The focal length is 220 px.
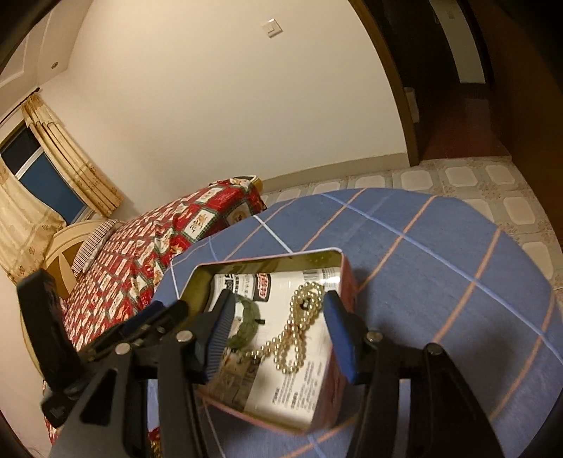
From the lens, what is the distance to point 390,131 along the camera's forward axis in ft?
3.254

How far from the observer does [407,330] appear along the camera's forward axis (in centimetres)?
13.8

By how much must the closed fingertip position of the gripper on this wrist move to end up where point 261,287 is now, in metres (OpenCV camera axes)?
(-0.017, 0.019, 0.119)

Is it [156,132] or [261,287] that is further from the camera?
[156,132]

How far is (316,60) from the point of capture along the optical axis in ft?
2.647

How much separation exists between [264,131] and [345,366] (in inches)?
56.03

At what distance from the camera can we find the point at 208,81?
3.467ft

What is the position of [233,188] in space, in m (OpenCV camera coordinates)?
(-0.112, -0.140, 0.564)

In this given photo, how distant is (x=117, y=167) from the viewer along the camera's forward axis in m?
1.727

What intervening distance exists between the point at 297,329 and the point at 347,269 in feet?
0.241

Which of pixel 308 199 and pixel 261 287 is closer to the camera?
pixel 261 287

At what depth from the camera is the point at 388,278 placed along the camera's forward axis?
0.176 meters

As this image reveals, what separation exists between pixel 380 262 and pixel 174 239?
17.62 inches

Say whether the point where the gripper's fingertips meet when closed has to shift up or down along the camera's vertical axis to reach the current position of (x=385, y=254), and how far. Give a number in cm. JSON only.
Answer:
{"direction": "up", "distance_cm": 2.3}

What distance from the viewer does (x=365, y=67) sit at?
75.3cm

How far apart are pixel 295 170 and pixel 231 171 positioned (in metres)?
0.531

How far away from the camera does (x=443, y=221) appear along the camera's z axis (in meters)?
0.168

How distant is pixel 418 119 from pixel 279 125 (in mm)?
1200

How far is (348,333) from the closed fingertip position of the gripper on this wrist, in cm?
5.7

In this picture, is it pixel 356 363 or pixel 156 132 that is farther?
pixel 156 132

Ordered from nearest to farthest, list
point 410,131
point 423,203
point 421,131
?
1. point 423,203
2. point 410,131
3. point 421,131

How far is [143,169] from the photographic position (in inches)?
75.40

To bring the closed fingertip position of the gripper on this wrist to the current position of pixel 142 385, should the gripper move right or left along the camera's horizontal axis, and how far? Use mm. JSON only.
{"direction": "left", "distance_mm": 49}

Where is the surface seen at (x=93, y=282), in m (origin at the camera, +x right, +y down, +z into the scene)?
(-0.994, 0.227, 0.854)

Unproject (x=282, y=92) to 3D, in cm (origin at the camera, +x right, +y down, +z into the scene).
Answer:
(4.0, -84.4, 102.4)

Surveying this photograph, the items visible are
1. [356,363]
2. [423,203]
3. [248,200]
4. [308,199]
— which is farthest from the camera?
[248,200]

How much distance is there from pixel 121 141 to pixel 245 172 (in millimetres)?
1479
